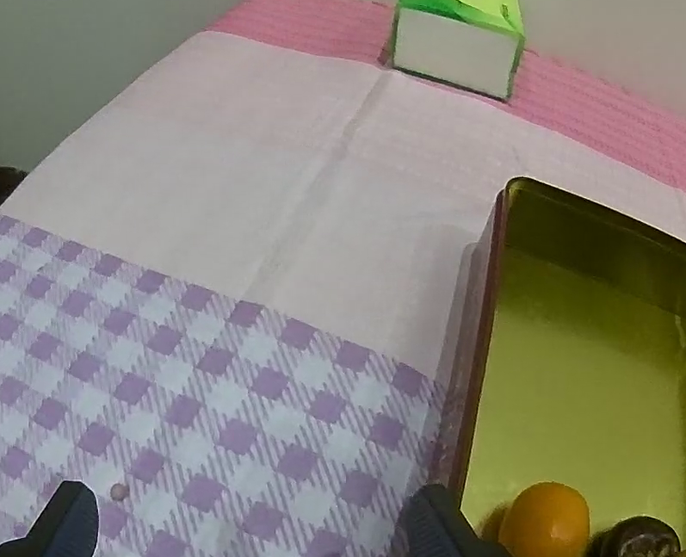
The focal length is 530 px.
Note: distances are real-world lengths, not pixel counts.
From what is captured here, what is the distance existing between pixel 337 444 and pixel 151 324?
0.098 meters

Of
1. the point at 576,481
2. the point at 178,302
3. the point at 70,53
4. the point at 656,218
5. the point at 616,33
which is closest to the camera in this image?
the point at 576,481

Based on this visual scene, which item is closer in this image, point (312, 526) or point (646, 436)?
point (312, 526)

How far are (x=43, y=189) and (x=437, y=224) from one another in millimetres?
228

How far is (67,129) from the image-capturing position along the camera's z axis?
2.547 ft

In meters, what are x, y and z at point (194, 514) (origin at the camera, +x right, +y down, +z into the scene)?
(-0.053, 0.087, 0.176)

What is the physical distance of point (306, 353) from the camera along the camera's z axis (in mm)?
225

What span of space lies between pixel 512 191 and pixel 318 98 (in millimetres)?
168

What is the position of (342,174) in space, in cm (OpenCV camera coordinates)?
(0.1, -6.0, 30.4)

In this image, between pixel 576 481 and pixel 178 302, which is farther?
pixel 178 302

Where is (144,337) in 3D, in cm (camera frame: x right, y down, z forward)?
(-8.7, 2.5, 22.1)

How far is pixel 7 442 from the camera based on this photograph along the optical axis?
18.0 centimetres

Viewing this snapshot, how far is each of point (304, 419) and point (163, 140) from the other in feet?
0.661

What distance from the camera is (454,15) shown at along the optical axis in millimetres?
354

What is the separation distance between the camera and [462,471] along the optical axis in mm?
152

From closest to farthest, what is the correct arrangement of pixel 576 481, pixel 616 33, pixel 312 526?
pixel 312 526 < pixel 576 481 < pixel 616 33

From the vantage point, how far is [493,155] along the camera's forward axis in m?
0.339

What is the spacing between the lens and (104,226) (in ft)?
0.851

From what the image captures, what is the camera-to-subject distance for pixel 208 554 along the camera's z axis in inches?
6.61

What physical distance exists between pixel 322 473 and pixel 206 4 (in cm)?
55.1

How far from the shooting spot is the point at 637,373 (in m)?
0.244

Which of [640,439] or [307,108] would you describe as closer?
[640,439]

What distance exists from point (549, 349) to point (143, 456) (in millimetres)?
191
